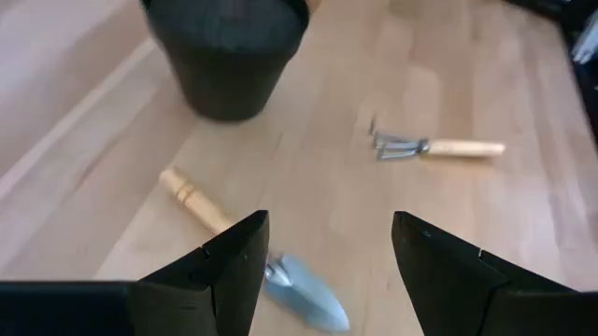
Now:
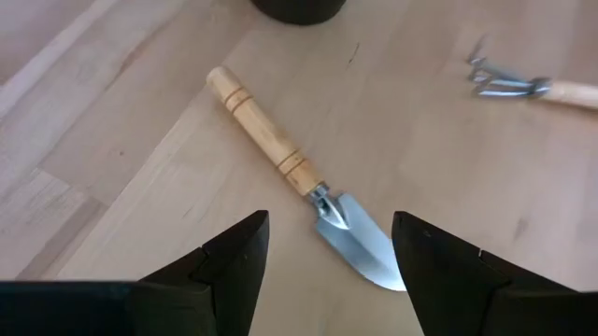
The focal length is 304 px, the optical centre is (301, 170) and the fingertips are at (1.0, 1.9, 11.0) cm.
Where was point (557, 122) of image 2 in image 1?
[445, 171]
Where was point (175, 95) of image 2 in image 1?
[129, 196]
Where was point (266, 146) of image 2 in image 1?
[213, 224]
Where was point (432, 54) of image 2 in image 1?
[340, 132]
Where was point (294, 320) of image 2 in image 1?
out of view
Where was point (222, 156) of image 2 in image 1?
[178, 239]
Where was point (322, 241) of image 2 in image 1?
[270, 300]
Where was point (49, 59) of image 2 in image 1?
[11, 181]
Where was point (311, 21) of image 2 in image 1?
[243, 118]
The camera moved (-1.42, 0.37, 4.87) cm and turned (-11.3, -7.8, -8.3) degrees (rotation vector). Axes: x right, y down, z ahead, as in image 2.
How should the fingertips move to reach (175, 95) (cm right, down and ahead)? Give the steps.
Match in image 1: (129, 196)
Lens distortion: small
With the camera's turn undone = (129, 196) rotated by (11.3, 7.8, 8.3) degrees = (181, 115)
Disparity in y = 115 - 95 = 20 px
Pixels from centre = 115 - 170 = -55 px
Depth = (focal length * move down - pixels from centre * move ahead) / disparity = (304 * 0.37 - (-55) * 4.87) / 20 = (112.48 - (-267.85)) / 20 = 380.33 / 20 = 19.0 cm
Right of the camera: about -8.0 cm
Down from the camera: about -4.8 cm
From the fingertips = (right, down, depth) - fingertips = (-8.0, -4.8, 19.0) - (1.0, 1.9, 11.0) = (-9.0, -6.7, 8.0) cm
If I closed now, would that point be between the fingertips? no
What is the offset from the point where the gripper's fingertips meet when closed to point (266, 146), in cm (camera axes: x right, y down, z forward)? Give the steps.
Match in image 1: (213, 224)
Lens distortion: small, but there's too little parallax to triangulate reliably
Estimated depth: about 19.1 cm
Right of the camera = (x - centre x) * depth / focal length = (266 - 301) * 19.1 / 304 = -2.2 cm
Down from the camera = (y - centre y) * depth / focal length = (146 - 170) * 19.1 / 304 = -1.5 cm
From the fingertips = (right, down, depth) - fingertips = (-2.2, -1.5, 19.1) - (1.0, 1.9, 11.0) = (-3.2, -3.4, 8.1) cm
If I closed now, would that point be between the fingertips? no
